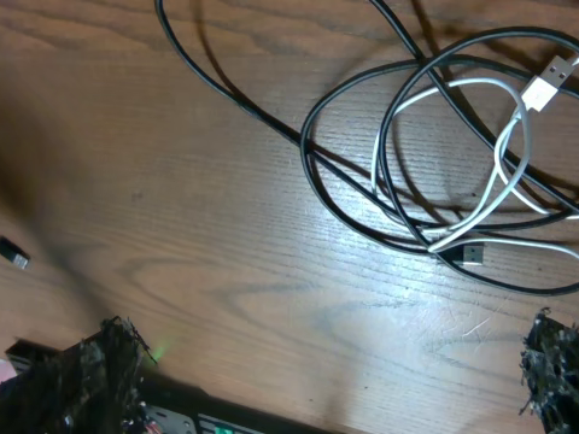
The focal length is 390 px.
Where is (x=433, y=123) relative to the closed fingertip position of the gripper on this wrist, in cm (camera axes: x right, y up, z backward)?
(8.0, 9.1, -13.7)

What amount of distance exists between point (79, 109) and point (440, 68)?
280 mm

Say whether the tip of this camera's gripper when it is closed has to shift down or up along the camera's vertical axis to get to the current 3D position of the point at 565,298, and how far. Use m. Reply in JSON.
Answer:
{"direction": "down", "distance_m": 0.022}

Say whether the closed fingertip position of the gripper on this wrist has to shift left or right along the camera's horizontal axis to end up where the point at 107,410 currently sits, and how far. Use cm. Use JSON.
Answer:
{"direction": "left", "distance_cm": 4.7}

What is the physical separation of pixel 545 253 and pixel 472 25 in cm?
15.1

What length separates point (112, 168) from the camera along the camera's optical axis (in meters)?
0.35

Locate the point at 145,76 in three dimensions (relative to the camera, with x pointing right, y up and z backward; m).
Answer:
(-0.104, 0.102, -0.291)

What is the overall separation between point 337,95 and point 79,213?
0.941ft

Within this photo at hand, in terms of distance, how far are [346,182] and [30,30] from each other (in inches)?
10.42

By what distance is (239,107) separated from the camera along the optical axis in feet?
0.90

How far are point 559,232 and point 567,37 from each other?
0.392ft

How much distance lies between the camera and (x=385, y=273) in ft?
0.97

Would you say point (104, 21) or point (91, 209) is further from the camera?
point (91, 209)

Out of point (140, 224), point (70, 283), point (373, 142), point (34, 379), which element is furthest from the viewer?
point (70, 283)

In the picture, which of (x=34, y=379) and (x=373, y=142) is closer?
(x=34, y=379)

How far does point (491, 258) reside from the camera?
0.26 metres

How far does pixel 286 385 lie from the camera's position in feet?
1.34

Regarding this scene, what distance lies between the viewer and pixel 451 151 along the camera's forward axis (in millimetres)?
235

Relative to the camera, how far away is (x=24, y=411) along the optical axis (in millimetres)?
66

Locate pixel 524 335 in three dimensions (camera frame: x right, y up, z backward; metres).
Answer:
(0.176, -0.089, -0.278)

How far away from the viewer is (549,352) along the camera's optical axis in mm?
81

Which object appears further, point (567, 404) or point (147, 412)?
point (147, 412)

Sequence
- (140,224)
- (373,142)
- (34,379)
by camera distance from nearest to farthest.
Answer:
(34,379), (373,142), (140,224)

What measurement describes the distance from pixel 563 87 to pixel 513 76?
0.03 metres

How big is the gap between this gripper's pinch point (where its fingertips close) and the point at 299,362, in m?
0.31

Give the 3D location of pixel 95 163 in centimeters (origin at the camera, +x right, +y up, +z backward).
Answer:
(-16.6, 4.7, -35.1)

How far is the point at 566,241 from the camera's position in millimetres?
235
